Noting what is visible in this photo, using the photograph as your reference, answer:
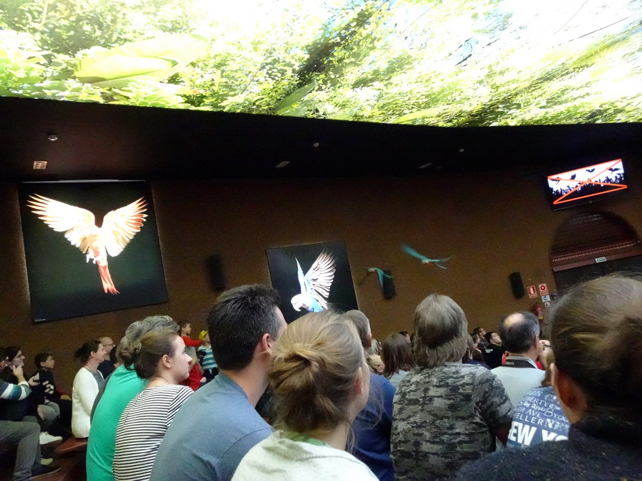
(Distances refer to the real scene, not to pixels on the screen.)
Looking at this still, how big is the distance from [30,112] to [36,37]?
1.00 m

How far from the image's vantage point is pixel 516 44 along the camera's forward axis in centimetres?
499

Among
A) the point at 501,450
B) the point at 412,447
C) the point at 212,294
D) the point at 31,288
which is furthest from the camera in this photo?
the point at 212,294

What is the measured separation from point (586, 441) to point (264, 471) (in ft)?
1.63

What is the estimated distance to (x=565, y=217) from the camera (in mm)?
9164

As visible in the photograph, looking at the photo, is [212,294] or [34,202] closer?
[34,202]

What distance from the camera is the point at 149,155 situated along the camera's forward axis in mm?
5422

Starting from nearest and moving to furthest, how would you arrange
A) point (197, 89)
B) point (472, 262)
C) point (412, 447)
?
point (412, 447), point (197, 89), point (472, 262)

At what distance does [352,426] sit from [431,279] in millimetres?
7284

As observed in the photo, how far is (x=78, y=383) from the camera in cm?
356

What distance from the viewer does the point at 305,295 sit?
6.92 metres

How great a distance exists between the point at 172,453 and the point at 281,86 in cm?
389

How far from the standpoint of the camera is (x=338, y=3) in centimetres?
369

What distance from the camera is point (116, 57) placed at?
357 cm

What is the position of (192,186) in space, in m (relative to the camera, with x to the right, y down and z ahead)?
(-1.80, -0.76, 6.63)

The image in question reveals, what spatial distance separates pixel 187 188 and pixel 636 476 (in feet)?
21.3

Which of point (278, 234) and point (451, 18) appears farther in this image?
point (278, 234)

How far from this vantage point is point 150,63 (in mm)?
3646

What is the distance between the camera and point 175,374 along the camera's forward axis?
1717 millimetres

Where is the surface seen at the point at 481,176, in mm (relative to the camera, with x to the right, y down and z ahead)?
(3058, -1210, 8977)

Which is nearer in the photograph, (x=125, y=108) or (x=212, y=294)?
(x=125, y=108)

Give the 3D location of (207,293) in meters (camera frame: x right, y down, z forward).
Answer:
(-1.54, 0.72, 6.38)

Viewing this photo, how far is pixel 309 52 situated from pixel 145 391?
337 cm
